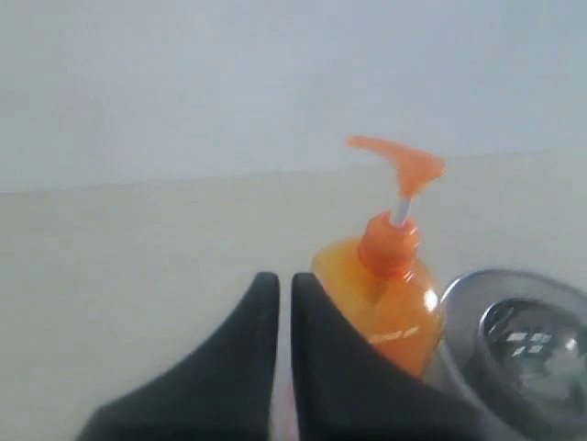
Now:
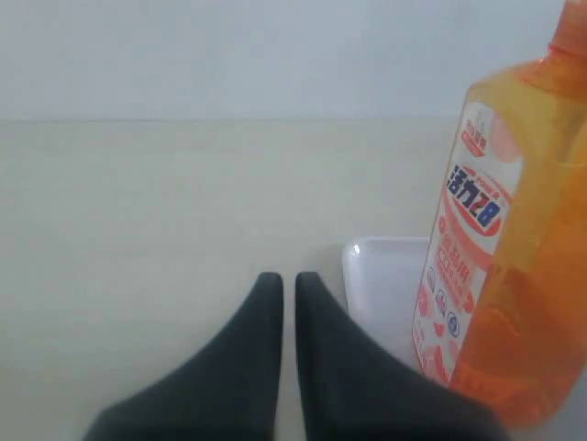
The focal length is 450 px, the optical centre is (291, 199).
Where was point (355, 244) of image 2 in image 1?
hidden
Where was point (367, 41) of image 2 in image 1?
[246, 120]
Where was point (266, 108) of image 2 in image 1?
[160, 180]
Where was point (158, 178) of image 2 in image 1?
[65, 274]
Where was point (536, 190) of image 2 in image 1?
hidden
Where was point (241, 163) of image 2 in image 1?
[144, 244]
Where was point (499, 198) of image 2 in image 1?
hidden
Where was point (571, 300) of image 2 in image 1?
hidden
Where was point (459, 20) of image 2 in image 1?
[320, 99]
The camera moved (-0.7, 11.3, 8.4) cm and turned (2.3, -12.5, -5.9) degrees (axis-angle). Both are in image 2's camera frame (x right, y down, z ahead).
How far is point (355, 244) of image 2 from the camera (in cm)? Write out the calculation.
In image 1: hidden, so can't triangulate
Estimated depth ≈ 41.0 cm
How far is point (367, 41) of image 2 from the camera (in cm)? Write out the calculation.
In image 1: (246, 120)
Lens distortion: small
Corrected for the turn = (246, 120) rotated by (-2.3, 12.5, 5.9) degrees = (352, 139)
Parallax in y = 139 − 41 = 98 px
Pixels from centre = 139 − 199 = -60 px
Depth = (focal length × move down − pixels from centre × move ahead) / parallax = (450 × 11.3 − (-60) × 8.4) / 98 = (5085 − (-504)) / 98 = 5589 / 98 = 57.0 cm
